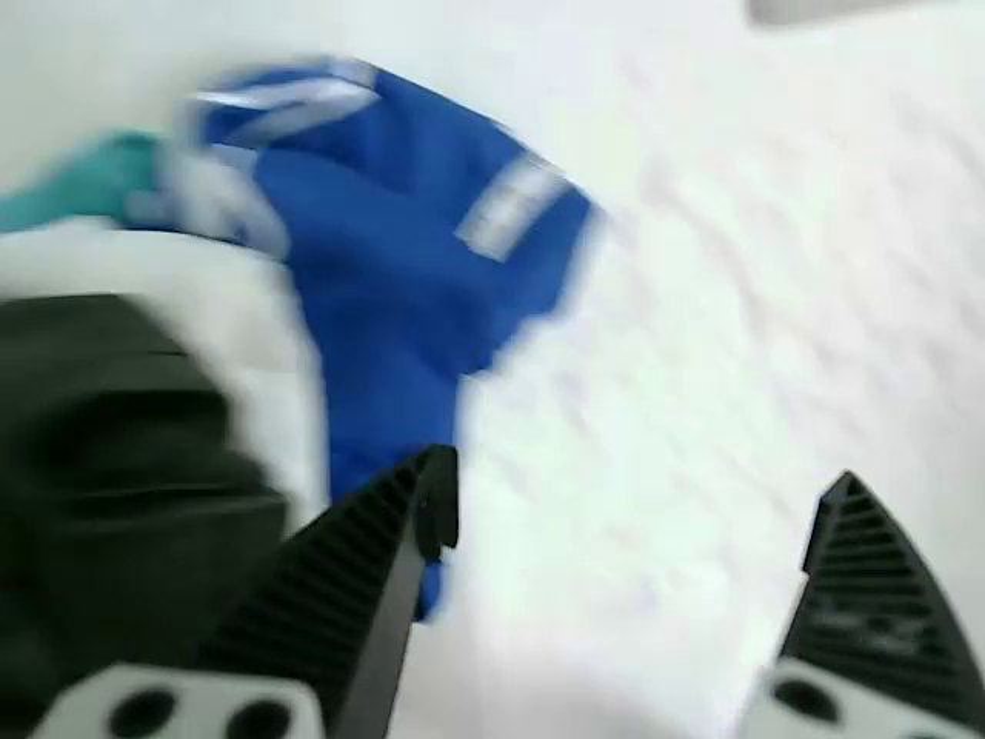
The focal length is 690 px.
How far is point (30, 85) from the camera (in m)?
0.24
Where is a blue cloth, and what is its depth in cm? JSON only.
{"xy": [333, 165], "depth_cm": 19.6}
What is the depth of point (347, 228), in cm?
18.7
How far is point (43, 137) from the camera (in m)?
0.24
